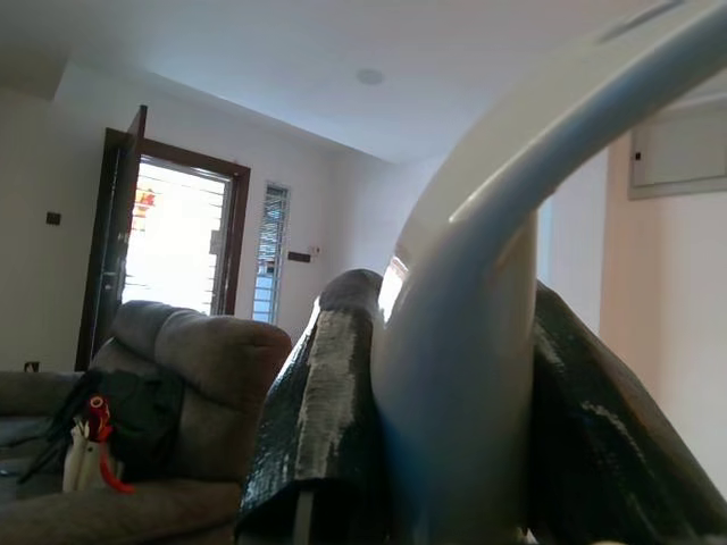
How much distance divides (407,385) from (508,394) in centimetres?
1.3

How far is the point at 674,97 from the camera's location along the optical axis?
0.198ft

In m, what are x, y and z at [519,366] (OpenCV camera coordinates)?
(0.019, 0.013, 0.058)

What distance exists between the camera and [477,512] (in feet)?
0.198

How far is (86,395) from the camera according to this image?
1.179 meters

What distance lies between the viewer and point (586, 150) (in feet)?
0.208

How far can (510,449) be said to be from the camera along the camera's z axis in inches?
2.32

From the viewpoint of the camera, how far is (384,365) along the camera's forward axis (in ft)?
0.192

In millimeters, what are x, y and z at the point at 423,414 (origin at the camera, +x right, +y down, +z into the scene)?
(7, 18, 57)

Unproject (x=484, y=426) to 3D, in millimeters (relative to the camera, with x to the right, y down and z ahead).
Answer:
(15, 20, 57)

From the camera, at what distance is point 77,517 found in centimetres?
87.7

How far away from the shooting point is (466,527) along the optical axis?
0.061 metres

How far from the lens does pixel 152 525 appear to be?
0.906m
